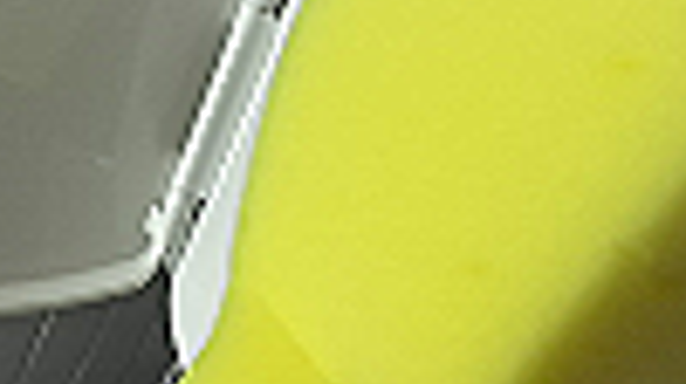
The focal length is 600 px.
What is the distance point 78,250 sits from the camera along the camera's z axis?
38.6 centimetres

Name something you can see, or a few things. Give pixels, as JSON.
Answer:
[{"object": "sponge", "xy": [586, 161]}]

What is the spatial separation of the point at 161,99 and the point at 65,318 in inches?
20.59

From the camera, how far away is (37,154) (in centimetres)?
35.8

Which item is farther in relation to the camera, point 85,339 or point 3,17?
point 85,339

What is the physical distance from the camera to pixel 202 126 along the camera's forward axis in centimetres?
38.9

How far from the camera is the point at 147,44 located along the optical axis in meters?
0.371

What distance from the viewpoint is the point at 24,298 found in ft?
1.209

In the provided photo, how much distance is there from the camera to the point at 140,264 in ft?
1.332

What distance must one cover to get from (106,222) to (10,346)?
0.485 metres

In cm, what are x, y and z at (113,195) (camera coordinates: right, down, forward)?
(-15.1, 0.2, 38.8)

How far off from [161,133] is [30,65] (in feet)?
0.286

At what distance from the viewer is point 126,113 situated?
378 millimetres

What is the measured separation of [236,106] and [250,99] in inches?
0.40

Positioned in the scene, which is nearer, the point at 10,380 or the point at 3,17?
the point at 3,17

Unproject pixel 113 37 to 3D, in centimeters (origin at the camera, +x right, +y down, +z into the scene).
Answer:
(-14.2, -9.6, 36.3)

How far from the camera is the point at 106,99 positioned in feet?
1.214
